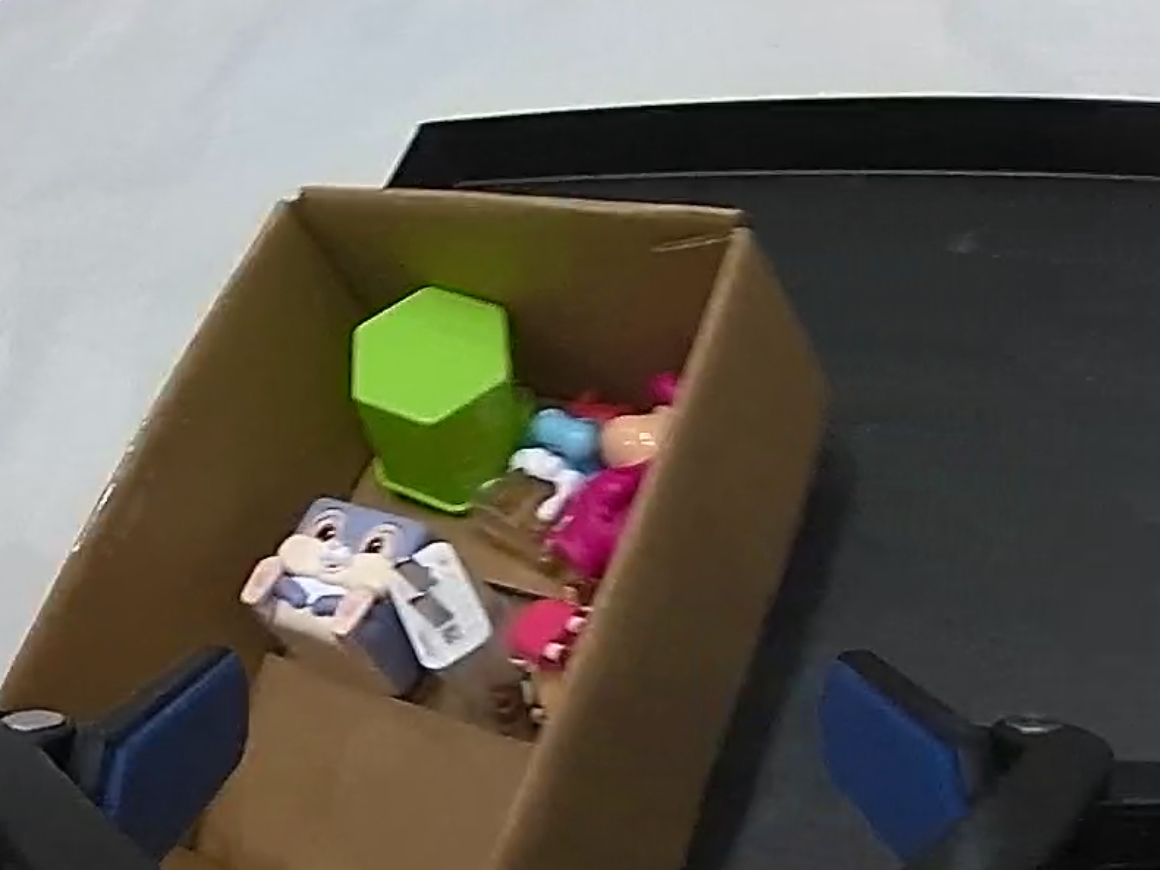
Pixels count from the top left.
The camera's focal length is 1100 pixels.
- green hexagonal cup position in the image: 436,389
- rabbit cube pixel: 340,571
- open cardboard box (x, y): 647,666
